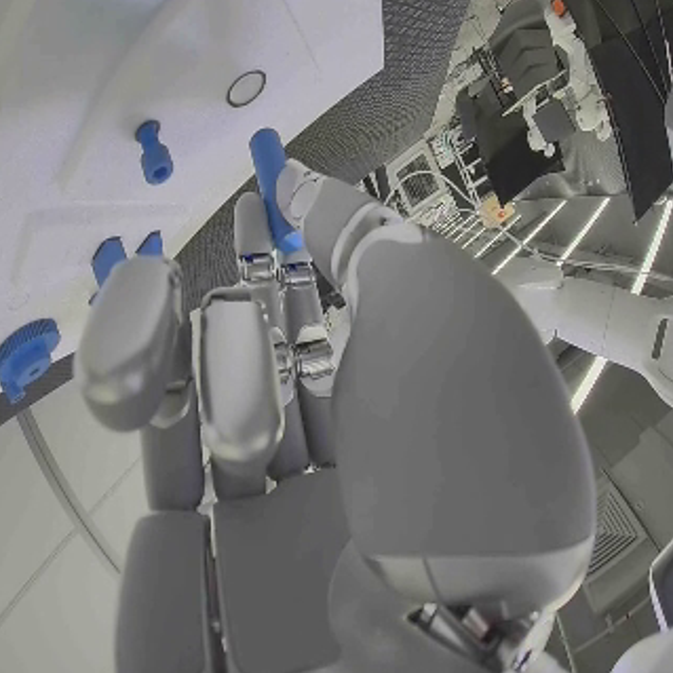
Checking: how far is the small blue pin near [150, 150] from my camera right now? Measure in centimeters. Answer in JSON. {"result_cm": 9.4}
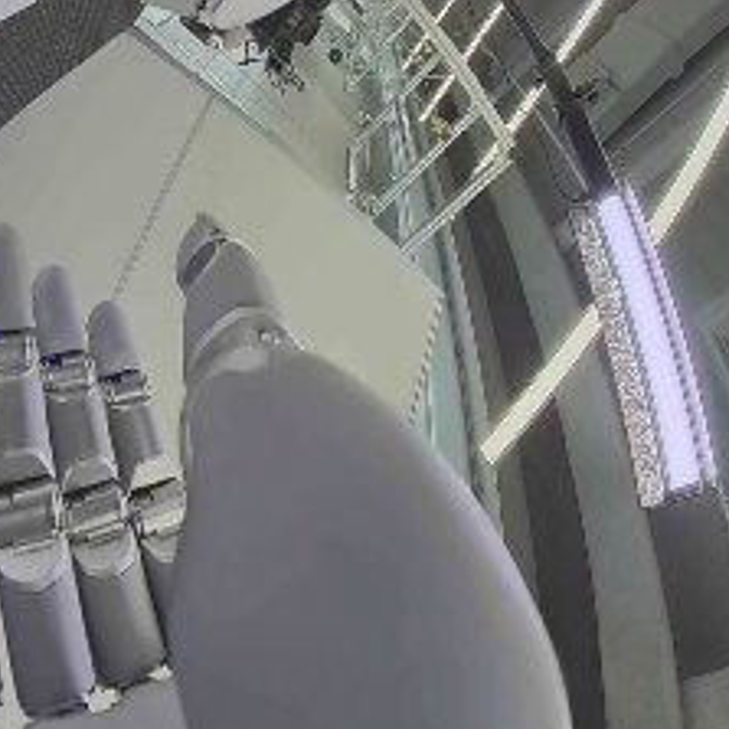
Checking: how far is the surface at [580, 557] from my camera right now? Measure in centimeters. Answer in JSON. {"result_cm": 225.7}
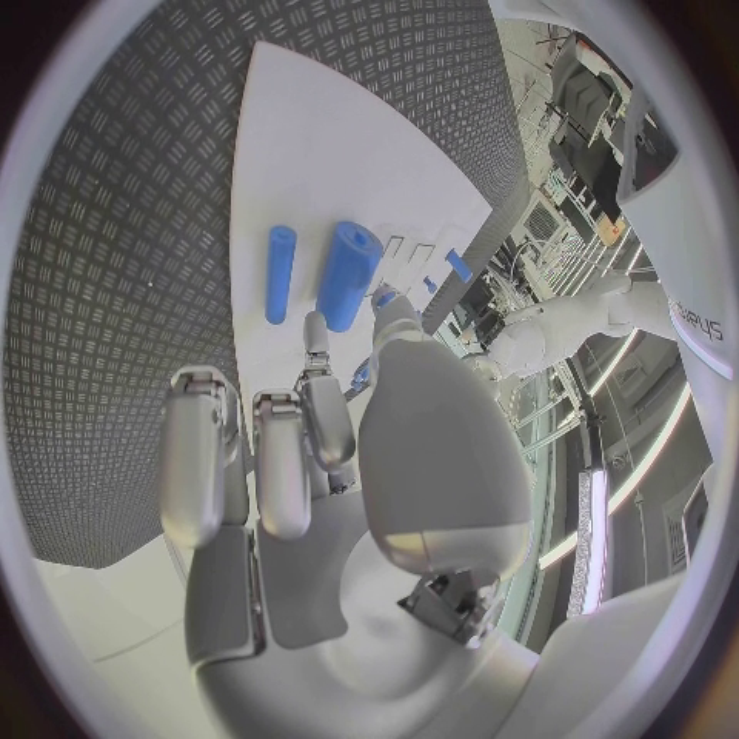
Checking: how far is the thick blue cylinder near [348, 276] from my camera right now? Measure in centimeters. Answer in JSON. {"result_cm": 12.4}
